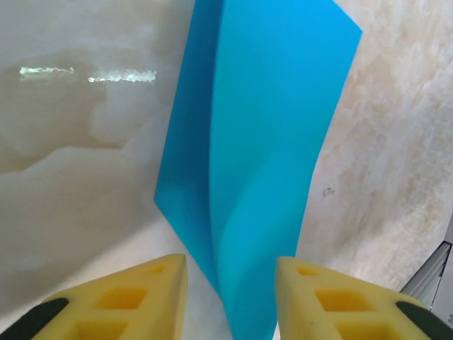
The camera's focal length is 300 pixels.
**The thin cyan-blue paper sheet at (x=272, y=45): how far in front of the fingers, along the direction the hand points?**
0.05 m

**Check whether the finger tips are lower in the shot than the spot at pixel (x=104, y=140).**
yes

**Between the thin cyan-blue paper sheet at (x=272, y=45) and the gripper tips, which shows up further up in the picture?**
the thin cyan-blue paper sheet at (x=272, y=45)

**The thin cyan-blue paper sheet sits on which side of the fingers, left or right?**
right

